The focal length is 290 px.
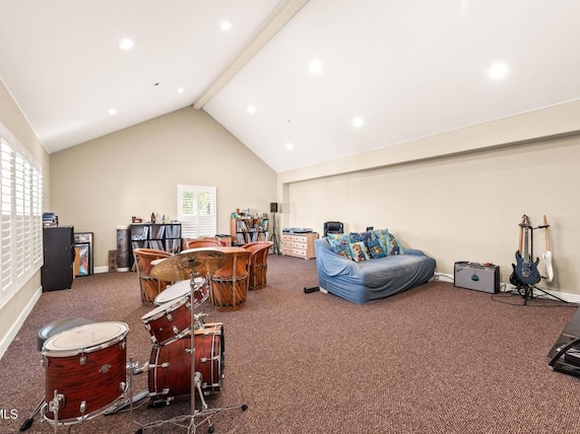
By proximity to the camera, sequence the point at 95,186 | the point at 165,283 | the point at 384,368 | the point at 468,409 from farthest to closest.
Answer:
the point at 95,186, the point at 165,283, the point at 384,368, the point at 468,409

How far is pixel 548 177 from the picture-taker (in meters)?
4.02

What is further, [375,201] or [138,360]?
[375,201]

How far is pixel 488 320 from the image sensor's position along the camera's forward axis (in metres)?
3.24

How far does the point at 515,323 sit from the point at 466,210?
226 cm

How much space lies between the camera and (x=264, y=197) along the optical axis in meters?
8.92

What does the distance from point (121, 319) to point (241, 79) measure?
15.8ft

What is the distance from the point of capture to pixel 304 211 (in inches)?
340

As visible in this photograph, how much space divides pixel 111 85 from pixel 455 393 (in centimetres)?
495

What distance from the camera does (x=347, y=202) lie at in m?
7.17

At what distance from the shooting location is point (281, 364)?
7.83ft

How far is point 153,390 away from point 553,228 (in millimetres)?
5173

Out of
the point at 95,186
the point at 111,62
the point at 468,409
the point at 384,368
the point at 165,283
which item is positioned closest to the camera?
the point at 468,409

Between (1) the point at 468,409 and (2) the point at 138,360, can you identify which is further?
(2) the point at 138,360

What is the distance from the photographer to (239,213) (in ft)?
27.3

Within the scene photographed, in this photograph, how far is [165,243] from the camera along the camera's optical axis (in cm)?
675

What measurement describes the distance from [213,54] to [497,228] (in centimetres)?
532

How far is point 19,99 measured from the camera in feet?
10.8

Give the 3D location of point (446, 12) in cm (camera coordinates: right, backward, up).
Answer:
(177, -317, 231)

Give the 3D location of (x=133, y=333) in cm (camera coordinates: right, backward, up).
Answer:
(-164, -309, -123)

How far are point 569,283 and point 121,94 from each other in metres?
7.00

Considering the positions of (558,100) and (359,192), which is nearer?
(558,100)

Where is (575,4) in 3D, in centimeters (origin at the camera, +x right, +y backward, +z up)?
(279, -271, 208)
